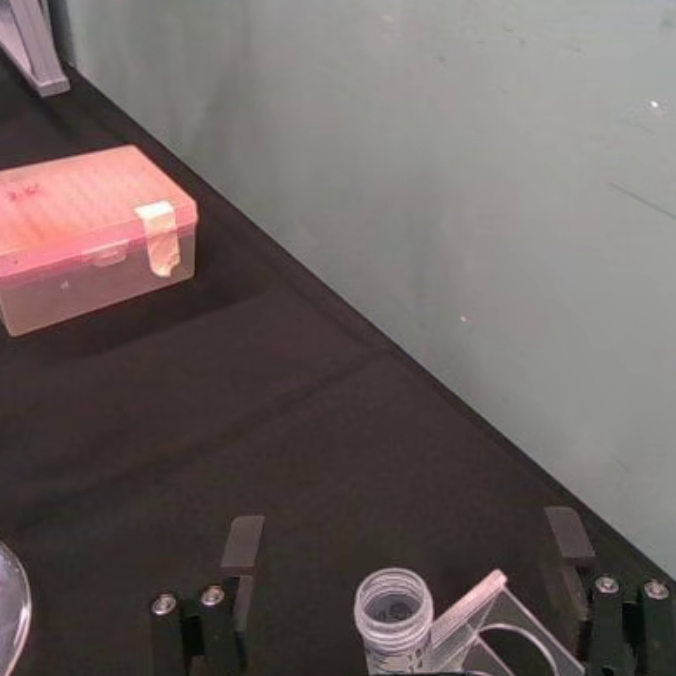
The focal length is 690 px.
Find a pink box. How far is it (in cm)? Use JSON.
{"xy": [70, 237], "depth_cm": 35.7}
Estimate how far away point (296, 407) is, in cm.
36.1
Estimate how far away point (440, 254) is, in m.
0.898
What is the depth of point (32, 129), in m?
0.543
